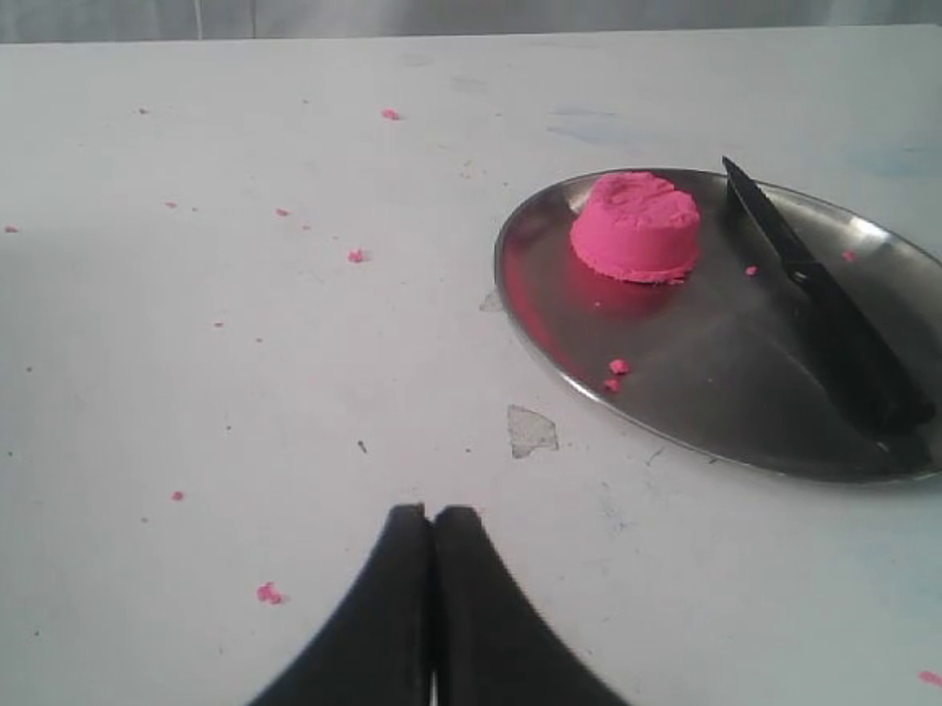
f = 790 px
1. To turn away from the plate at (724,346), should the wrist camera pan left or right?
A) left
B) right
A)
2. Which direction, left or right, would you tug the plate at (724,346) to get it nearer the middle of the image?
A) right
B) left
B)
